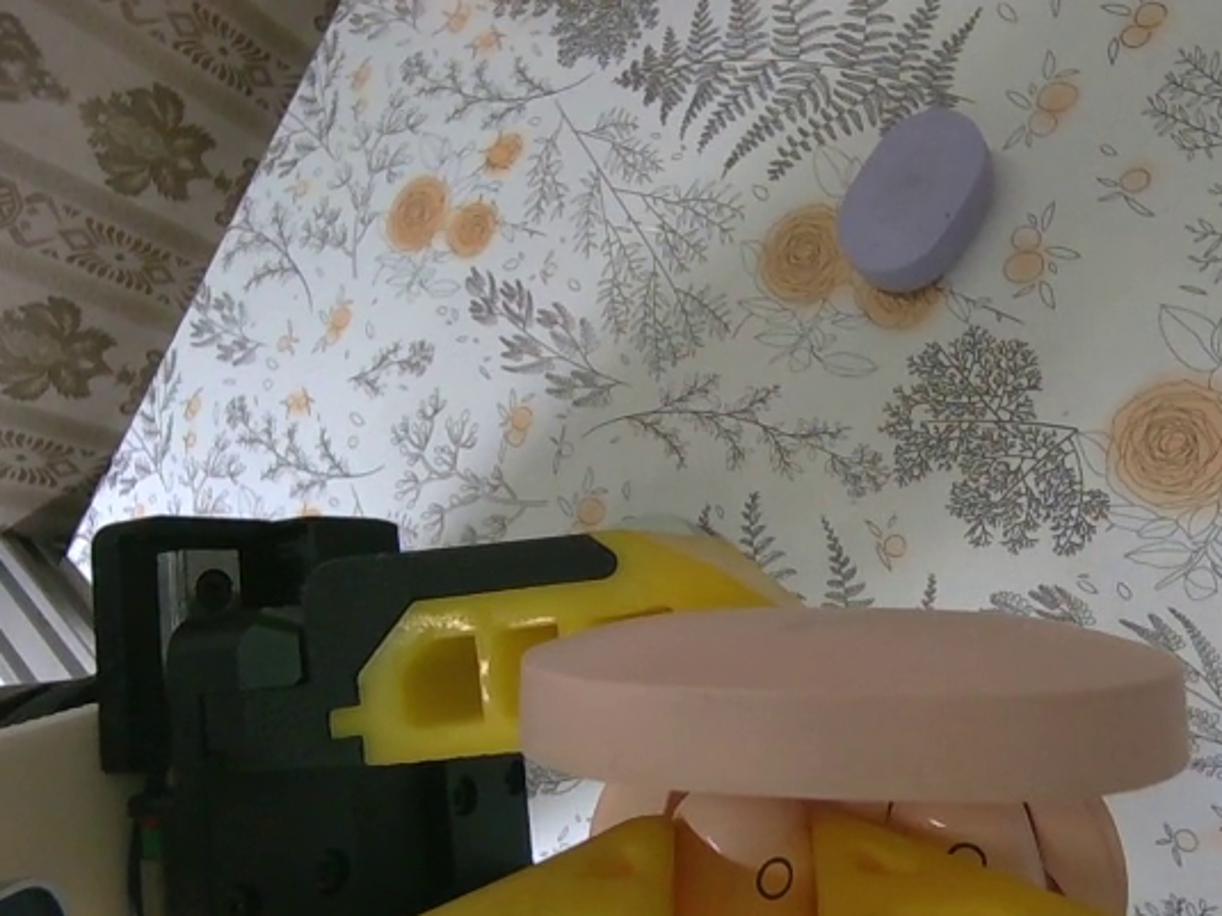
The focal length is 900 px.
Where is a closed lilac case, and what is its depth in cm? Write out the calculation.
Position in the image: (917, 197)
Opposite edges: (867, 279), (972, 122)
Span in the image = √((972 − 867)² + (279 − 122)²) = 189 px
Real span ≈ 6.0 cm
Distance = focal length × real span / span in the image = 900 × 6.0 / 189 = 28.6 cm
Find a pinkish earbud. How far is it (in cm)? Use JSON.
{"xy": [750, 914], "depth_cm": 8.3}
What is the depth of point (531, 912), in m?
0.07
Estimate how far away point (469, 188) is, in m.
0.42
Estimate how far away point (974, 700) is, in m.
0.06
